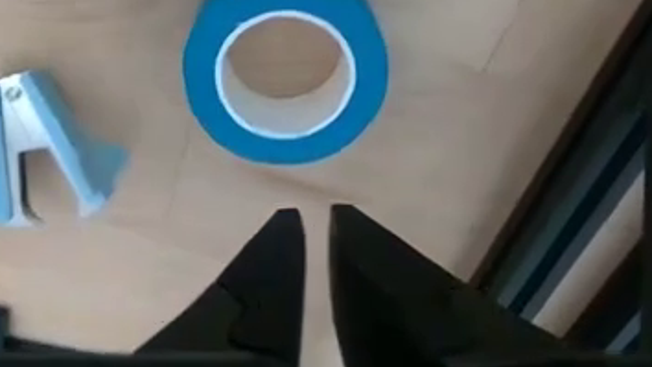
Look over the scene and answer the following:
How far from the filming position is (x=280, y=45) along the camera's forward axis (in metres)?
0.20

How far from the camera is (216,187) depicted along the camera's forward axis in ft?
0.77

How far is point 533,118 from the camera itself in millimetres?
218

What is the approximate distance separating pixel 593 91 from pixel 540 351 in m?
0.17

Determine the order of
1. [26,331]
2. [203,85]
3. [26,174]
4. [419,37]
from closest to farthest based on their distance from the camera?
1. [203,85]
2. [419,37]
3. [26,174]
4. [26,331]

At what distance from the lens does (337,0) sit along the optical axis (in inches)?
6.50

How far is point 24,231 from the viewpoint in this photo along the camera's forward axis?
0.25m

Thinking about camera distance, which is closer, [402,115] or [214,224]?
[402,115]

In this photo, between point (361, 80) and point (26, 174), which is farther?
point (26, 174)

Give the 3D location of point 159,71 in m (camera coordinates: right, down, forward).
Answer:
(-0.059, -0.039, 0.202)

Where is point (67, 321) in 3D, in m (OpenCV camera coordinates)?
(-0.125, 0.067, 0.281)

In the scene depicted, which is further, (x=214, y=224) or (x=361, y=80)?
(x=214, y=224)

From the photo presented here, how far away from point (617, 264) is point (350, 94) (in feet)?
0.45

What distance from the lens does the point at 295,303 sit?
0.238 feet

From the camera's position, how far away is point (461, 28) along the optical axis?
197 mm

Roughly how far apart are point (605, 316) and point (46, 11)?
24.3cm

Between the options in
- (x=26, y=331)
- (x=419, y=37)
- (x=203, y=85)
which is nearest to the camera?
(x=203, y=85)

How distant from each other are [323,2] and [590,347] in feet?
0.62

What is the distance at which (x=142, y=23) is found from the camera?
0.19 metres

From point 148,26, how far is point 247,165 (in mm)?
65

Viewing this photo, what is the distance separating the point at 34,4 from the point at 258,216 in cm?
11.6

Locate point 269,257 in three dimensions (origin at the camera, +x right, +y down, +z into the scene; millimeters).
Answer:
(-8, 10, 83)

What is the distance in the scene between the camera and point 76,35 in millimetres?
193
